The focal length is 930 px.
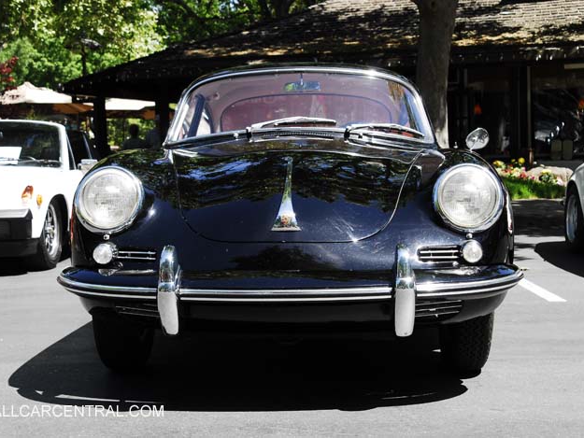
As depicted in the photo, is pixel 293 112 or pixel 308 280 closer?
pixel 308 280

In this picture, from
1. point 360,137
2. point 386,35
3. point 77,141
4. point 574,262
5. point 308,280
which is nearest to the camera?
point 308,280

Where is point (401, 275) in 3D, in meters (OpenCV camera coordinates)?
(0.44, 0.23, 3.78)

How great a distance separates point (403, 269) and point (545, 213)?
10.5 metres

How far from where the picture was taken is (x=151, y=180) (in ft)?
14.1

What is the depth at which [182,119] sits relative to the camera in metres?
5.43

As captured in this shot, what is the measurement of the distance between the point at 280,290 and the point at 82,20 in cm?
2264

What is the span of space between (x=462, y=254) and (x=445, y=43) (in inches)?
427

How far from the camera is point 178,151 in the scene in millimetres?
4820

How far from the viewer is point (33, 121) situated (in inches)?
383

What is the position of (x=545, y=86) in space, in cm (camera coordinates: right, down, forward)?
(608, -319, 2238)

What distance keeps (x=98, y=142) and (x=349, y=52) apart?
6607 mm

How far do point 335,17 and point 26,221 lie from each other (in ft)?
54.8

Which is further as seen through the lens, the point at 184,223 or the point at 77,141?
the point at 77,141

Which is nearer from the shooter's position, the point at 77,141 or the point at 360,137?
the point at 360,137

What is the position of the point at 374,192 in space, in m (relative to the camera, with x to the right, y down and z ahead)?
(0.37, -0.12, 4.13)

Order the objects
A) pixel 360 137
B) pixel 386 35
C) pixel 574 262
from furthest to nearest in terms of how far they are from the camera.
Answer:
pixel 386 35 → pixel 574 262 → pixel 360 137

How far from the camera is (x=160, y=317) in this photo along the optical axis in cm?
388

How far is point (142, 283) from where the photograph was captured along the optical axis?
12.8 feet

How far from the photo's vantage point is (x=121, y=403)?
13.6 ft

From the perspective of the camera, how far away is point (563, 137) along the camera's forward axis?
22.3 meters

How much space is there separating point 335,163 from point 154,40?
30.6m

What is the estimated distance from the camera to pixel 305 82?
559 centimetres
